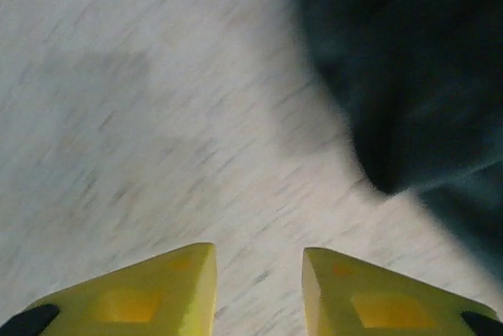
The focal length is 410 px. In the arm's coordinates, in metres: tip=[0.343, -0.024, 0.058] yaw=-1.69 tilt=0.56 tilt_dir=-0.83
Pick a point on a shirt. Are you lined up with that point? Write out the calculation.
Shirt: at (463, 56)
Where the gripper would land: (205, 210)
Gap right in the image ≈ 0.103 m
Gap up in the image ≈ 0.055 m
Image right, in the arm's axes = (cos(yaw), sin(yaw)) = (cos(-1.69), sin(-1.69)) = (-0.119, -0.993)
Image up, in the arm's axes = (-sin(yaw), cos(yaw)) = (0.993, -0.119)
Move = gap right × image right + gap up × image up = 0.103 × (-0.119, -0.993) + 0.055 × (0.993, -0.119) = (0.042, -0.109) m
Target = tip + move = (0.343, -0.024) + (0.042, -0.109) = (0.385, -0.133) m
Distance to move = √(0.042² + (-0.109)²) = 0.117 m
Lined up (within 0.02 m)? 0.117 ≥ 0.02, so no
